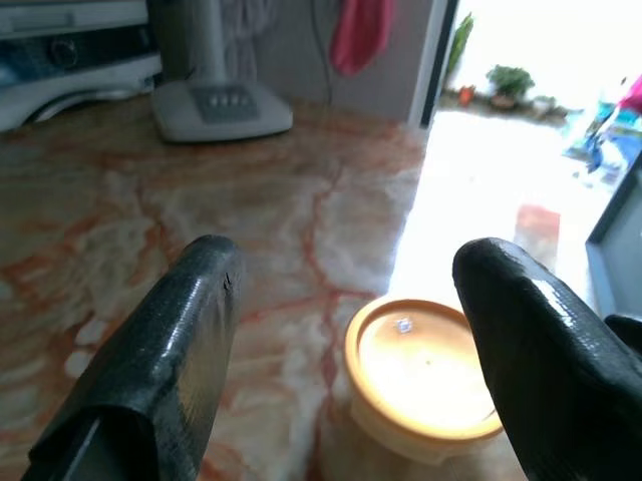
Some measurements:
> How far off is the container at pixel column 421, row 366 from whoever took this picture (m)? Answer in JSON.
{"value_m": 0.295}
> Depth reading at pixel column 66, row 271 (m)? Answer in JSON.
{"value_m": 0.421}
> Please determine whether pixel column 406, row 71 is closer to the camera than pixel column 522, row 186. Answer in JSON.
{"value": false}
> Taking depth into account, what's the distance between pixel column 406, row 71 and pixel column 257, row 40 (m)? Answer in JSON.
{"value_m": 0.407}
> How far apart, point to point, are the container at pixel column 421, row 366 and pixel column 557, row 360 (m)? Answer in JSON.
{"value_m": 0.246}
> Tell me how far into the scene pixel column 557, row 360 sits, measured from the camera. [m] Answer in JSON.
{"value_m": 0.063}
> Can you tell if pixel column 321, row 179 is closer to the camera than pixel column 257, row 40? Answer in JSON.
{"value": true}
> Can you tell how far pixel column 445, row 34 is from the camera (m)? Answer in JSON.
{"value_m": 0.963}
